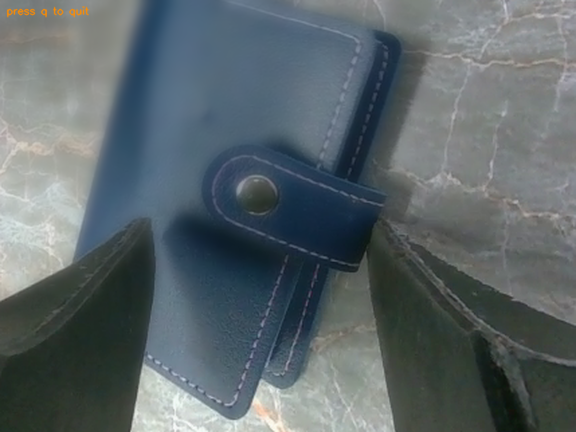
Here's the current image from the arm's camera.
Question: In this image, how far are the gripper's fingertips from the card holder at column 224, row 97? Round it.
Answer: 4 centimeters

